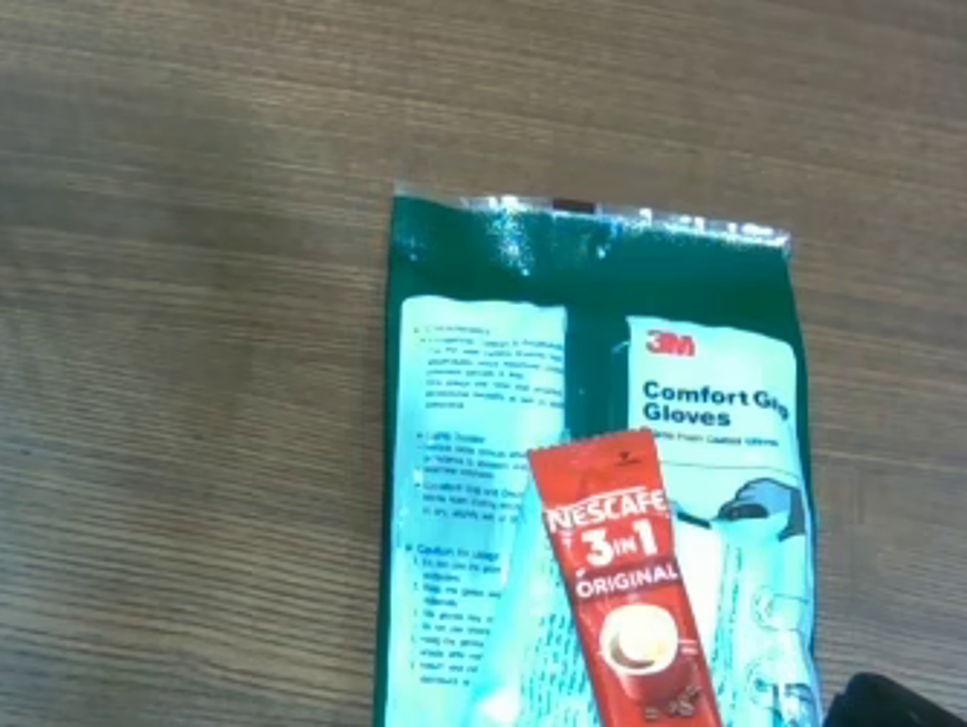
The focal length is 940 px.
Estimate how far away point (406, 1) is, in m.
0.348
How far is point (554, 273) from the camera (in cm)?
30.7
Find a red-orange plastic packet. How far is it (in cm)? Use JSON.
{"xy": [597, 473], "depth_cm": 23.8}
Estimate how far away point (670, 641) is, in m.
0.224
